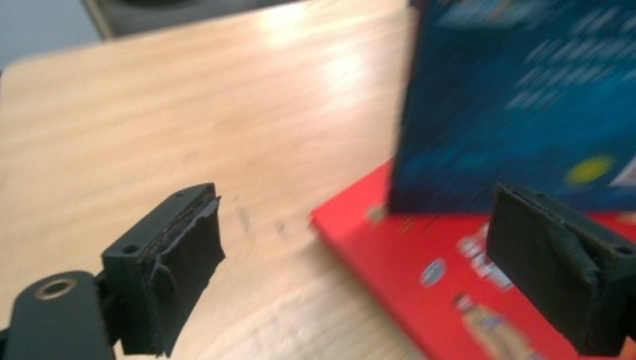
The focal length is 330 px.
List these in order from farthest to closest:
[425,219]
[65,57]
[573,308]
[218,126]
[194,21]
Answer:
[194,21], [65,57], [218,126], [425,219], [573,308]

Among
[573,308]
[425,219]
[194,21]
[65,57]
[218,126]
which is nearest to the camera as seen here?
[573,308]

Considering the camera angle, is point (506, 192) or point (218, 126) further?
point (218, 126)

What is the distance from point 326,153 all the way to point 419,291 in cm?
13.6

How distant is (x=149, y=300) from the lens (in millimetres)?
62

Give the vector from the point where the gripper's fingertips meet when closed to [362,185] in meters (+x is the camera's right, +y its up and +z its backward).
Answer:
(0.018, 0.004, -0.092)

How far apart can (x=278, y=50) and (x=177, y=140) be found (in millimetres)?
159

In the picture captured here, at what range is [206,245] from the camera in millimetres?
85

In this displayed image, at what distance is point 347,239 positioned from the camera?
0.185 m

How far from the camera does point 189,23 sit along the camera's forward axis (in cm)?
153.8

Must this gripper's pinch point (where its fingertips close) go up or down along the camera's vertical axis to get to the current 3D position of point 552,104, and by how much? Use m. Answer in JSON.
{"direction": "up", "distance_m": 0.041}

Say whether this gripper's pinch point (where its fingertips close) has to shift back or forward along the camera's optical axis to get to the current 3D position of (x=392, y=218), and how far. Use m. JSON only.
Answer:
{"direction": "forward", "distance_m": 0.079}

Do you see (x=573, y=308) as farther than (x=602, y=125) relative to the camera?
No

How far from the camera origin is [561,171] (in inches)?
6.71

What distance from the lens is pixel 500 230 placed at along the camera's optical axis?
9.3cm

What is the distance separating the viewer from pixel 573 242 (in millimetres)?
70

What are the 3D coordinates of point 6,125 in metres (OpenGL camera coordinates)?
(-0.264, 0.047, -0.274)

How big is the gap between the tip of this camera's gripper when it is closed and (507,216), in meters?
0.049

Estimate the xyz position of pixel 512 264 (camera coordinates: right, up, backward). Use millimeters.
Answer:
(53, -23, -89)

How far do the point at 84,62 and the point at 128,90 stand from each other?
74mm

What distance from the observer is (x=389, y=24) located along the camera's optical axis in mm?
401

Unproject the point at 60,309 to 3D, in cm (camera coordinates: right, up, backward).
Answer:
(-4.2, -2.1, -5.3)

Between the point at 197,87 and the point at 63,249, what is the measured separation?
17.7 cm

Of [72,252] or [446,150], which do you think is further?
[72,252]

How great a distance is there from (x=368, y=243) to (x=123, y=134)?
0.225 m

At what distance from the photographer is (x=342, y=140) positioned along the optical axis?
0.277 m

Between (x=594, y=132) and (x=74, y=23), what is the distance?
151.4 cm
